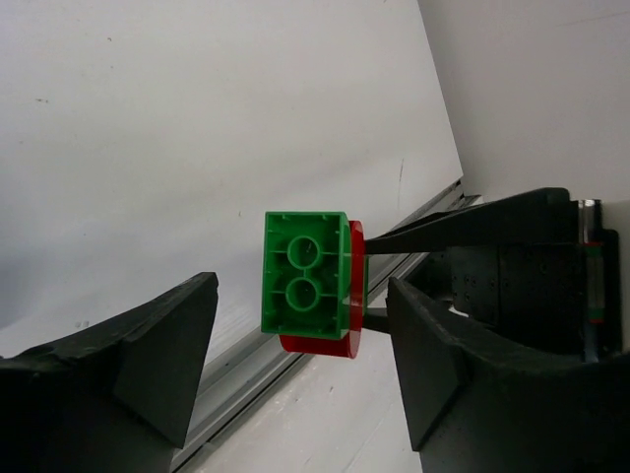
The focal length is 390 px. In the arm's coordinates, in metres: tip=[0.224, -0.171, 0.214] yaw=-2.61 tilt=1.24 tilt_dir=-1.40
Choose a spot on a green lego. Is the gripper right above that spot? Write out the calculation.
Green lego: at (307, 243)
Spot straight below the gripper: (295, 283)
Offset right in the image ≈ 0.002 m
Offset up in the image ≈ 0.016 m
Image right, in the arm's axes = (cos(yaw), sin(yaw)) = (cos(-2.61), sin(-2.61)) = (-0.862, -0.507)
Image up, in the arm's axes = (-sin(yaw), cos(yaw)) = (0.507, -0.862)
Move = offset right × image right + offset up × image up = 0.002 × (-0.862, -0.507) + 0.016 × (0.507, -0.862) = (0.006, -0.015) m
Target = tip + move = (0.224, -0.171) + (0.006, -0.015) = (0.230, -0.186) m
Distance to move = √(0.006² + (-0.015)²) = 0.016 m
Lined up (within 0.02 m)? 0.016 < 0.02, so yes
